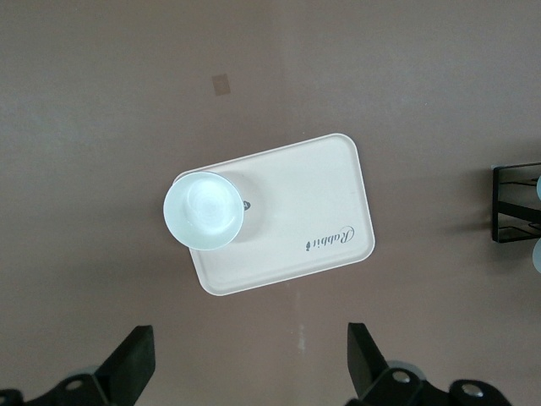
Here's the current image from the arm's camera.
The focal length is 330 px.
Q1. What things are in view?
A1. White tray, round white vessel, black frame, pale blue rounded things, black gripper fingers

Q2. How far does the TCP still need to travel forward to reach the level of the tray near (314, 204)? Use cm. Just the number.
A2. 39

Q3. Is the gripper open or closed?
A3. Open, fingers apart

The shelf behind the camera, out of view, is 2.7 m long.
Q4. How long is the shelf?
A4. The shelf is 2.7 m long.

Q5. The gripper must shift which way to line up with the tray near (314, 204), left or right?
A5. right

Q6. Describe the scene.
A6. A white rectangular tray lies on a plain brownish surface, with a round white vessel over its left end. Two black gripper fingers reach in from the bottom of the view. A black rack-like frame with pale blue rounded things is partly visible at the right edge.

